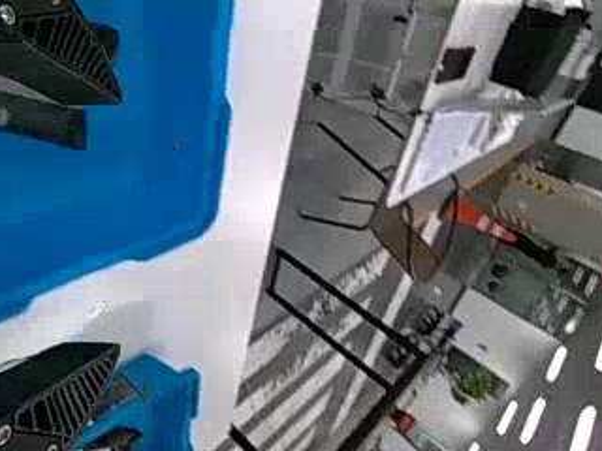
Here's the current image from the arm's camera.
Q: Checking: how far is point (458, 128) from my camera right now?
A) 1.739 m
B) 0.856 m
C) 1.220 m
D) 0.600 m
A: C) 1.220 m
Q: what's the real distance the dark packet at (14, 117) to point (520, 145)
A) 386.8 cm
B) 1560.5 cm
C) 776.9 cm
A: C) 776.9 cm
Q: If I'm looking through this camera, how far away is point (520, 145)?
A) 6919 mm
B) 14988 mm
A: A) 6919 mm
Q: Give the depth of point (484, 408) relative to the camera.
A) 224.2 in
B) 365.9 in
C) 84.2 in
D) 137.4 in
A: B) 365.9 in
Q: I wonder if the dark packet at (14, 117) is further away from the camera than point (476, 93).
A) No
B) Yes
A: A) No
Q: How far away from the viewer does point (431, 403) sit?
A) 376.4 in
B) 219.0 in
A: A) 376.4 in
